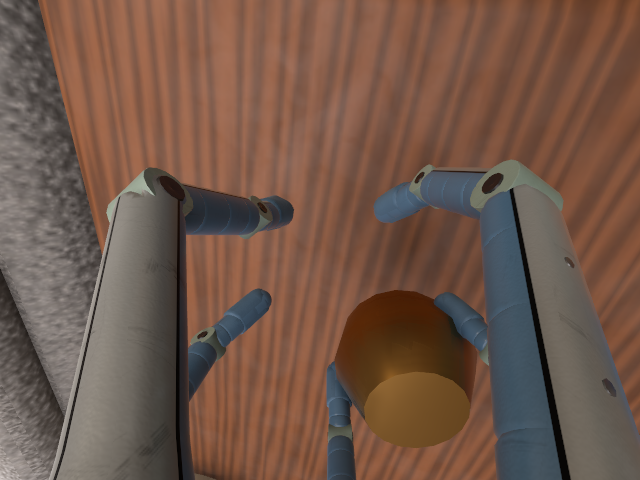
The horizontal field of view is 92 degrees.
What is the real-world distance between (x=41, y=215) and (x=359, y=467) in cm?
53.9

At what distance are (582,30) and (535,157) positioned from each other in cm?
7.3

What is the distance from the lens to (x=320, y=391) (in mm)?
359

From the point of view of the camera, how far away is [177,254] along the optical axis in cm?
6.2

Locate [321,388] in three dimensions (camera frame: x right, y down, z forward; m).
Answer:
(0.002, 0.170, 0.356)

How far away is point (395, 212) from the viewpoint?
0.461 feet

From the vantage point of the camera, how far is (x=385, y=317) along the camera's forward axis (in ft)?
0.530

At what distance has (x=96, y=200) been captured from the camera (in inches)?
12.18

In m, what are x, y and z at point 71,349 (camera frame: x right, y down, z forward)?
(-0.413, 0.182, 0.518)

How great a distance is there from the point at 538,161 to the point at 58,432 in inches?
31.90

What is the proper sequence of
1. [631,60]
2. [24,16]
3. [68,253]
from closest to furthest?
[631,60] → [24,16] → [68,253]

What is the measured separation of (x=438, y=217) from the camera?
0.245 meters

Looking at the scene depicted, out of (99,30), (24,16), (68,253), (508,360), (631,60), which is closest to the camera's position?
(508,360)

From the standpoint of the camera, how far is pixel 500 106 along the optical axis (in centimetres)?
20.5

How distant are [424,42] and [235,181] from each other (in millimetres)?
173

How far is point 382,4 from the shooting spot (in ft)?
0.641

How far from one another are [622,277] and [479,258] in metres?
0.101

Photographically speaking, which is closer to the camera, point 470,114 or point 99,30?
point 470,114

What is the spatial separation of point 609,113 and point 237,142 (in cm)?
25.5

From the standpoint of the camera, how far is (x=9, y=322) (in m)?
0.443

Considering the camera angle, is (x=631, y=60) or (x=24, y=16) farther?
(x=24, y=16)

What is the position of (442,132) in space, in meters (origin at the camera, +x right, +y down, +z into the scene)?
(0.086, -0.076, 0.219)
